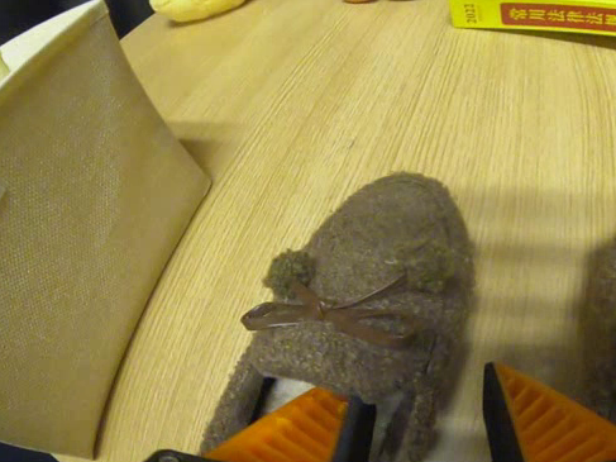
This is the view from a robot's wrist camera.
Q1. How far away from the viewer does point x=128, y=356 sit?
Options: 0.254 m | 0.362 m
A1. 0.254 m

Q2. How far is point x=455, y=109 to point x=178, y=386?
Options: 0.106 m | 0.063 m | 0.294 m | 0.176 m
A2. 0.294 m

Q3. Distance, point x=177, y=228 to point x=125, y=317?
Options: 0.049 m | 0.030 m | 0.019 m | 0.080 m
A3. 0.080 m

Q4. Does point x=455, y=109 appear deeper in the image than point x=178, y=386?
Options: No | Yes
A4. Yes

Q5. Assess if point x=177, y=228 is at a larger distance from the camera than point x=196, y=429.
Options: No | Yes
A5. Yes

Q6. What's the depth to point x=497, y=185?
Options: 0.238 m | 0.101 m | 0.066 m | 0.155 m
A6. 0.238 m

